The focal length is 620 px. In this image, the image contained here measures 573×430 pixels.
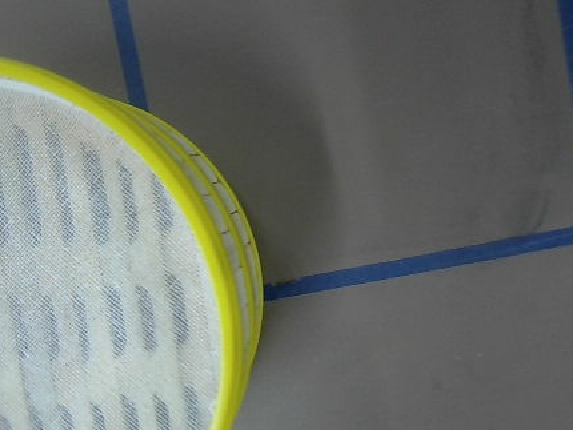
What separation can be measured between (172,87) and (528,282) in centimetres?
23.0

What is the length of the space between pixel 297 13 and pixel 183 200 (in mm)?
164

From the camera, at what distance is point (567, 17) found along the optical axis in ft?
1.123

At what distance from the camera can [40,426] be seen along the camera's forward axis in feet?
0.878

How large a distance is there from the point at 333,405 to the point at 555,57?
0.764 feet

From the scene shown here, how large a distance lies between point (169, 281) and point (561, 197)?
226 mm

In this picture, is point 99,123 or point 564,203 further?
point 564,203

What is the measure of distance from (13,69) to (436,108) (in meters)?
0.217

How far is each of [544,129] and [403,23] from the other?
0.099 metres

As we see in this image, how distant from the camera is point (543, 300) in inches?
13.79

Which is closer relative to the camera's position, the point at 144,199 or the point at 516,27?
the point at 144,199

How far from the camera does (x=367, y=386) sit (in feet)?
1.163

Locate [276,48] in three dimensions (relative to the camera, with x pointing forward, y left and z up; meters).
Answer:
(0.346, 0.006, 0.092)

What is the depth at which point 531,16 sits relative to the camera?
343 mm

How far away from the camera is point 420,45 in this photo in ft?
1.130

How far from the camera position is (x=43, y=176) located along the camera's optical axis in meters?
0.258

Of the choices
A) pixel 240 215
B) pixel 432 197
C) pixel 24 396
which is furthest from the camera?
pixel 432 197

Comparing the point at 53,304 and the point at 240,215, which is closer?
the point at 53,304

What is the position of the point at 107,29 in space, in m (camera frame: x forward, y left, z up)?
(0.347, 0.099, 0.103)

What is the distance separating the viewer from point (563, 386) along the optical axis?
0.352 m

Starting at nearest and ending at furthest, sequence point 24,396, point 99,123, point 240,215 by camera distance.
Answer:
1. point 99,123
2. point 24,396
3. point 240,215

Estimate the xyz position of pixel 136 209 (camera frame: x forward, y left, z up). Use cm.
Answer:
(25.5, 6.2, 0.2)

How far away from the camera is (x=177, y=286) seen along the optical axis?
25.6cm
